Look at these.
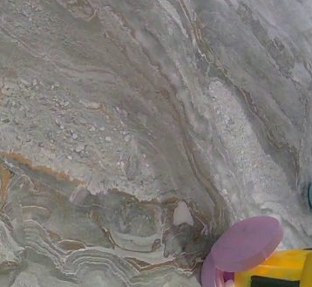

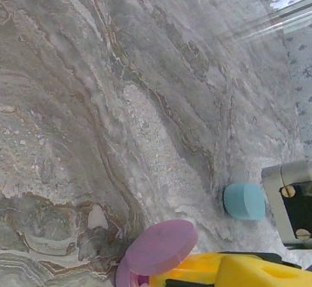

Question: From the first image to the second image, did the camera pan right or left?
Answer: right

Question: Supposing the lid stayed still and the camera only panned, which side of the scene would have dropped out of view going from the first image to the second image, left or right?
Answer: left

